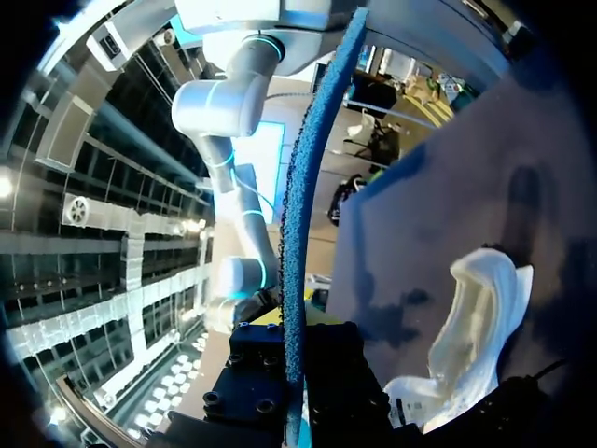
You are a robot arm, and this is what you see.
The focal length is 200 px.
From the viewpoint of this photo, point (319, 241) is 2.33 m away.
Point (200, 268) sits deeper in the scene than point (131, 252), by 2.89 m.
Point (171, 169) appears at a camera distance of 4.48 m.
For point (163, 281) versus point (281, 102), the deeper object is point (163, 281).
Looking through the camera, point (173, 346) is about 4.83 m away.
